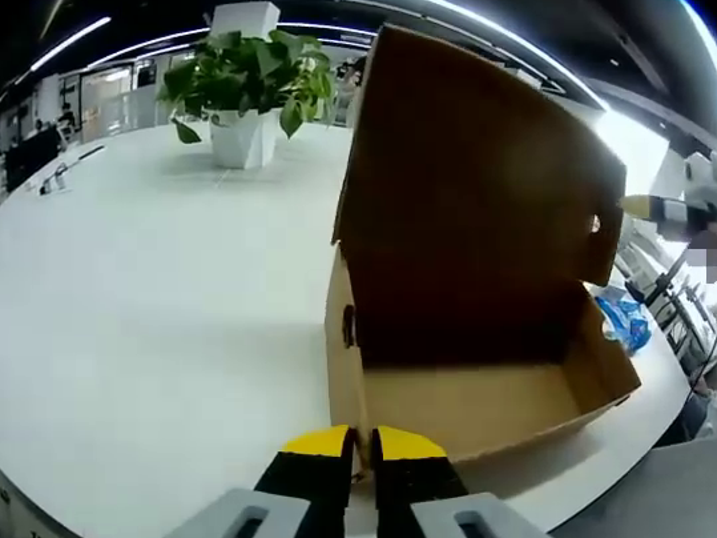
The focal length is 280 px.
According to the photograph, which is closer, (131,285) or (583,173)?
(583,173)

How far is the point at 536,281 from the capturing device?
0.24 metres

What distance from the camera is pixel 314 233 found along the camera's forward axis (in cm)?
37.3

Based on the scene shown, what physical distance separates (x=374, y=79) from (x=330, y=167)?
47.3 centimetres

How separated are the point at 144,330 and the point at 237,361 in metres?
0.10

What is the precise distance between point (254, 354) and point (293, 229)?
0.20 meters

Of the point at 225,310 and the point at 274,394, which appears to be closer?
the point at 274,394

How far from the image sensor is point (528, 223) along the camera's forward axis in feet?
0.68

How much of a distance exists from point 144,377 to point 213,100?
0.42 metres

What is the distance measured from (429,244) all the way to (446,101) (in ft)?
0.35

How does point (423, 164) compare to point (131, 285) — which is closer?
point (423, 164)

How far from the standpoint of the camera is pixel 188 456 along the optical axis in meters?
0.14

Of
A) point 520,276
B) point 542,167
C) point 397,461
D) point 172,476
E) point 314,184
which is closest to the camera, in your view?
point 397,461

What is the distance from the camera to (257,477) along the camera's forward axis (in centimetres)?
14.1

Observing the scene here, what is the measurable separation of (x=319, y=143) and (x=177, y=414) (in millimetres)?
753

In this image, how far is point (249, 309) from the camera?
0.831 ft

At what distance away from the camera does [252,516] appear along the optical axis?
45mm

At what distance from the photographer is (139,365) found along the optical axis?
0.18m

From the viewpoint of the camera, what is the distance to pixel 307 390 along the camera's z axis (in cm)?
20.3

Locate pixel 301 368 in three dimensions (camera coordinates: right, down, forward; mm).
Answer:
(-48, 81, 218)

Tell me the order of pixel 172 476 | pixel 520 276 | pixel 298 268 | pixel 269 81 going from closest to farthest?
pixel 172 476
pixel 520 276
pixel 298 268
pixel 269 81

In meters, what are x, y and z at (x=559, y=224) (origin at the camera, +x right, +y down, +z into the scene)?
(0.186, -0.047, 0.211)

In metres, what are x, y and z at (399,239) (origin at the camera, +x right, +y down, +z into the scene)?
(0.030, -0.022, 0.203)
